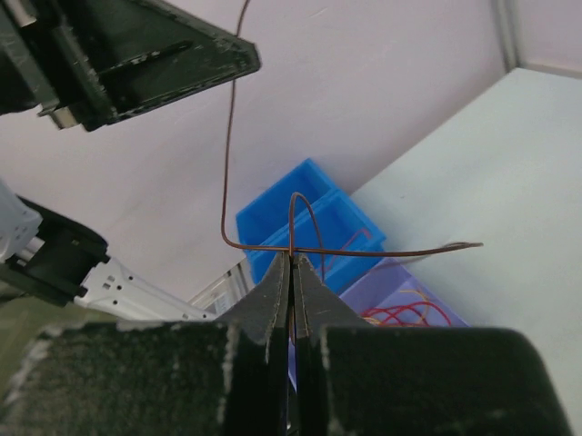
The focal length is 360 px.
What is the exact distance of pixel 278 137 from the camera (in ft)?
2.34

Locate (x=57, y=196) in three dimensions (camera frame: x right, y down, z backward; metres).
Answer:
(-0.431, -0.043, -0.639)

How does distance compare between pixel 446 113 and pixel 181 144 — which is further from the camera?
pixel 446 113

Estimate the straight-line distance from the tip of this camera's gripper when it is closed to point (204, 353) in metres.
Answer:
0.12

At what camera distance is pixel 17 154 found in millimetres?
585

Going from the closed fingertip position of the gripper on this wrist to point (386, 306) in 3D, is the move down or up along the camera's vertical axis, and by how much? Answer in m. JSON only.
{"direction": "down", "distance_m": 0.119}

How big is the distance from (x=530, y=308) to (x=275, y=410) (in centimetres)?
49.6

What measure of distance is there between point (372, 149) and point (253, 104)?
0.29m

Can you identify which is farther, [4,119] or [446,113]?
[446,113]

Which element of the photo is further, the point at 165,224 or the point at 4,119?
the point at 165,224

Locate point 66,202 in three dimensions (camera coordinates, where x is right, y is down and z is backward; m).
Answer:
(-0.420, -0.033, -0.648)

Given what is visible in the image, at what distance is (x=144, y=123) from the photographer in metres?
0.62

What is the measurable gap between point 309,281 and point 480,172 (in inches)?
24.55

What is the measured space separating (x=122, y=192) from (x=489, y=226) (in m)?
0.65

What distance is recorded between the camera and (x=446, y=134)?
737 mm

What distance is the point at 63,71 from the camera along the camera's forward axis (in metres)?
0.17

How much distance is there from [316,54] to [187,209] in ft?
1.28

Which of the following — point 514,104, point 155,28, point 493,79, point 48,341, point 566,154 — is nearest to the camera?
point 48,341

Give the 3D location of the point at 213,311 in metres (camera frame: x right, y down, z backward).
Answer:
(-0.181, 0.202, -0.787)

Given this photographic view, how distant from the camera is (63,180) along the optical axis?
62.8cm

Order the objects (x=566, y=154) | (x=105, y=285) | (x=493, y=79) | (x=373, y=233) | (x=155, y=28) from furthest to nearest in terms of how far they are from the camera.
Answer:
(x=493, y=79), (x=566, y=154), (x=373, y=233), (x=105, y=285), (x=155, y=28)

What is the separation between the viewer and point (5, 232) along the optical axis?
14.18 inches

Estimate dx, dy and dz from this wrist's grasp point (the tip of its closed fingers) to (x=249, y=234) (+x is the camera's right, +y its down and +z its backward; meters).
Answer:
(-0.100, 0.016, -0.644)

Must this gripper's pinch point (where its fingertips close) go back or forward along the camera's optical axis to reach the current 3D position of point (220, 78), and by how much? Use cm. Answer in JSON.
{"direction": "forward", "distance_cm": 4.2}

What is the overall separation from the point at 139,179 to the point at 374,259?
1.493 ft

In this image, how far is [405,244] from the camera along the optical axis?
24.31 inches

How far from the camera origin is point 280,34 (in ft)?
2.02
